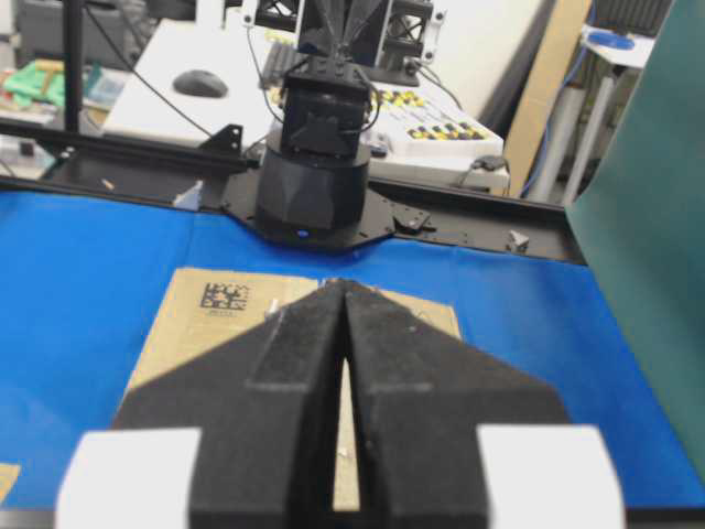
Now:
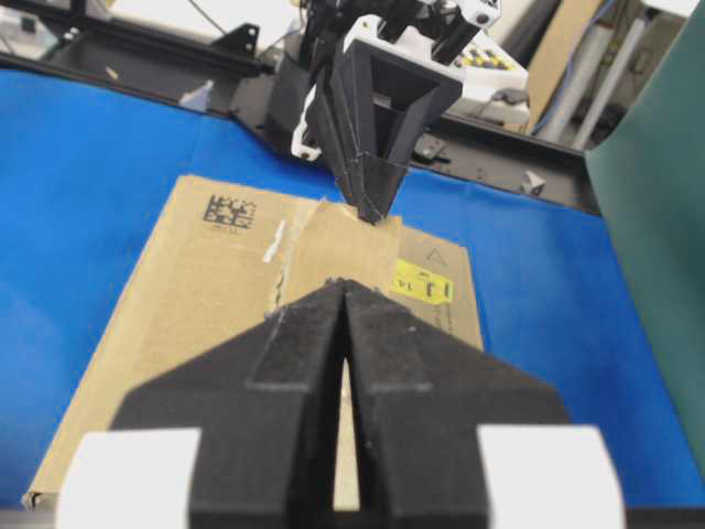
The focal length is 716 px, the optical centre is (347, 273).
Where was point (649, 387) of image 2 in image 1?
[651, 423]
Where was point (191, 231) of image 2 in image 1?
[189, 319]
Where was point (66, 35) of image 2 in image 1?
[63, 154]
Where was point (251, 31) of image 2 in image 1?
[235, 131]
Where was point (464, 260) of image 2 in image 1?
[451, 318]
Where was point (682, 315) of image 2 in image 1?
[673, 349]
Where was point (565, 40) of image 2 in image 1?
[540, 105]
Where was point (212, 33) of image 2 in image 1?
[199, 137]
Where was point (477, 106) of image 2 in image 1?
[458, 176]
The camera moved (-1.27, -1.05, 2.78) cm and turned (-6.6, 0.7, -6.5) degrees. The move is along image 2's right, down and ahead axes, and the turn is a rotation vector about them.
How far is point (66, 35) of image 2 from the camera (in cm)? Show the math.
Same point in image 1: (63, 154)
Lens distortion: small
Without the rotation = (63, 154) rotated by (6.6, -0.7, 6.5) degrees = (65, 33)
Disparity in y = 33 - 35 = -2 px, too small to triangulate
Depth ≈ 84.5 cm
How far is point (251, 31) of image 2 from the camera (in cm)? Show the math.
Same point in image 1: (235, 131)
Lens distortion: small
Without the rotation = (235, 131) rotated by (6.6, -0.7, 6.5) degrees = (245, 30)
Disparity in x = 245 - 251 = -6 px, too small to triangulate
Depth ≈ 92.8 cm
